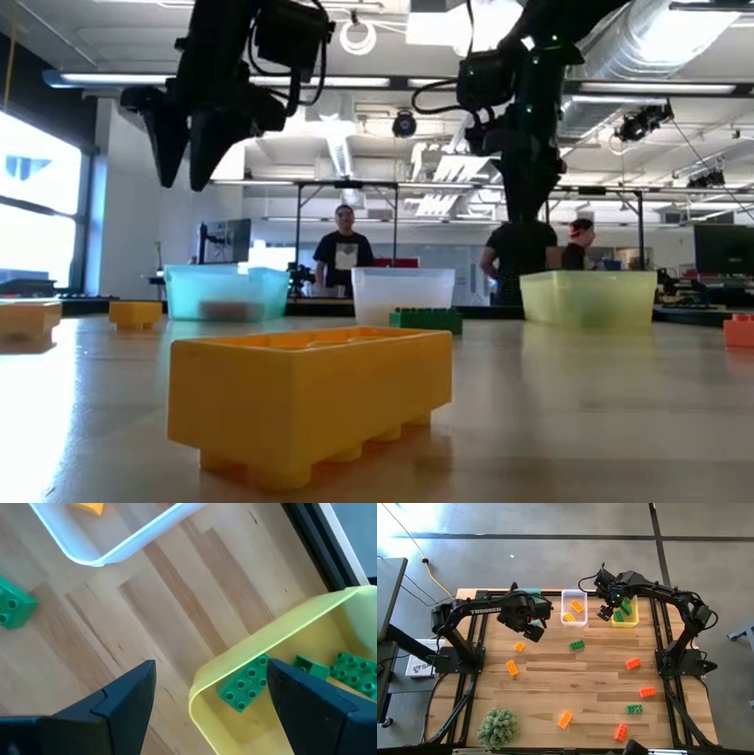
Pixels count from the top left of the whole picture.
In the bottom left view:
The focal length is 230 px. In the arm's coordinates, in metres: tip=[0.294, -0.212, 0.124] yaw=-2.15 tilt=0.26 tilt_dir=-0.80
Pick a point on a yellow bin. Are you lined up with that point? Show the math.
Yellow bin: at (261, 721)
Spot straight below the gripper: (195, 633)
Gap right in the picture ≈ 0.078 m
Gap up in the picture ≈ -0.104 m
Picture right, in the arm's axes = (cos(yaw), sin(yaw)) = (cos(-2.15), sin(-2.15)) = (-0.547, -0.837)
Picture up, in the arm's axes = (-sin(yaw), cos(yaw)) = (0.837, -0.547)
Move = gap right × picture right + gap up × picture up = 0.078 × (-0.547, -0.837) + (-0.104) × (0.837, -0.547) = (-0.130, -0.008) m
Target = tip + move = (0.294, -0.212) + (-0.130, -0.008) = (0.164, -0.220) m
Distance to move = √((-0.130)² + (-0.008)²) = 0.130 m
Lined up (within 0.02 m)? 0.130 ≥ 0.02, so no
